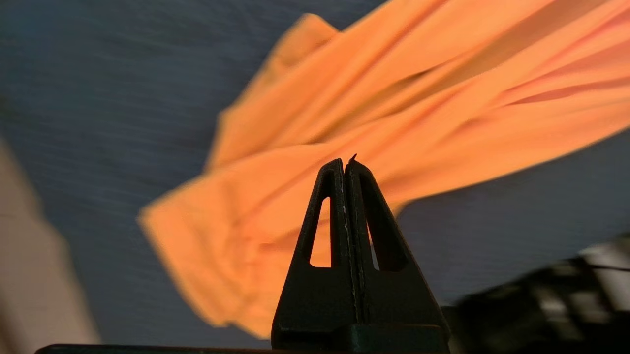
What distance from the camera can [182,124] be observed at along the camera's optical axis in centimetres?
20.4

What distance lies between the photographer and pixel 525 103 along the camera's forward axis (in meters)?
0.202

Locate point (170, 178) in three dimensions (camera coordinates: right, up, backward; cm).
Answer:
(-9.3, 0.1, -20.5)

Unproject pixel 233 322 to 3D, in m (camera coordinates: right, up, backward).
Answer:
(-0.055, -0.095, -0.214)

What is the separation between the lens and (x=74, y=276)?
20.8 cm

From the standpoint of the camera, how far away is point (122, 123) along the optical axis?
201mm

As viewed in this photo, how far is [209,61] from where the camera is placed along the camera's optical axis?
204 millimetres

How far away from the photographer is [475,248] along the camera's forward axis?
0.232 meters

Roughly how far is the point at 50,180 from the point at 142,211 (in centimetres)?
6.1

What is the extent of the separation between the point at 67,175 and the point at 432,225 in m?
0.247

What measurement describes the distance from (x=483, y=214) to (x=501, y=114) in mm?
74

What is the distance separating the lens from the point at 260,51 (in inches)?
8.12

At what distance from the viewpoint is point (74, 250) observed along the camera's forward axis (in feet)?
0.677

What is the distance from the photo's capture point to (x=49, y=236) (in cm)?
20.6

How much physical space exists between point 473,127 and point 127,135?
221 millimetres

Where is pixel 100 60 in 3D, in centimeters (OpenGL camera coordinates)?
(-13.4, 7.6, -20.0)

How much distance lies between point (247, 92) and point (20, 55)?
143mm

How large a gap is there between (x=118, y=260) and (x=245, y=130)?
0.119m
